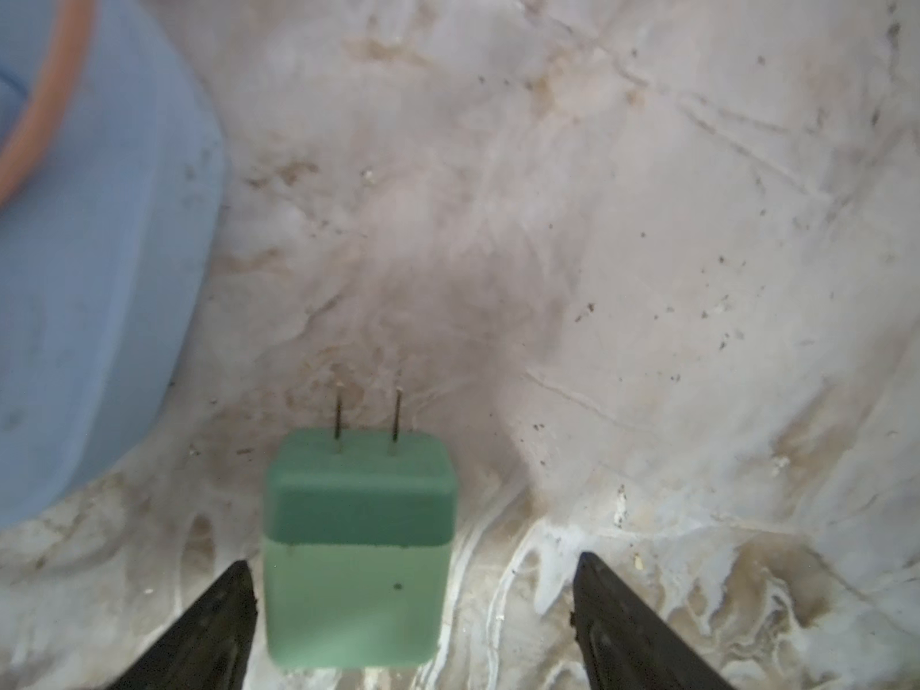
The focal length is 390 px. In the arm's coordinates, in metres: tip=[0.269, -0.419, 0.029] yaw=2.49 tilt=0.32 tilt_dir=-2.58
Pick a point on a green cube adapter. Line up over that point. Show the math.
Green cube adapter: pixel (359, 490)
Going straight down, the gripper lands at: (408, 578)
Offset right in the picture ≈ -0.011 m
Offset up in the picture ≈ 0.027 m
Picture right, in the arm's axes = (cos(yaw), sin(yaw)) = (cos(2.49), sin(2.49)) = (-0.795, 0.606)
Picture up, in the arm's axes = (-sin(yaw), cos(yaw)) = (-0.606, -0.795)
Move = offset right × picture right + offset up × picture up = -0.011 × (-0.795, 0.606) + 0.027 × (-0.606, -0.795) = (-0.008, -0.028) m
Goal = tip + move = (0.269, -0.419) + (-0.008, -0.028) = (0.261, -0.447) m
Length of the move = √((-0.008)² + (-0.028)²) = 0.029 m
Lined up to begin with (within 0.02 m)? 0.029 ≥ 0.02, so no
